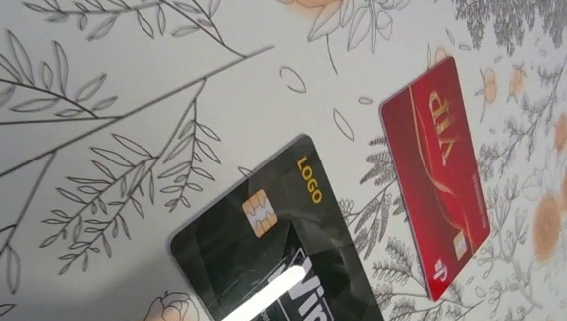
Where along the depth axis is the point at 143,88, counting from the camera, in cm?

9.6 cm

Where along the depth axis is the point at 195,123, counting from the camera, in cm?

10.5 cm

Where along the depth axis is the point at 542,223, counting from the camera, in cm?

25.5 cm

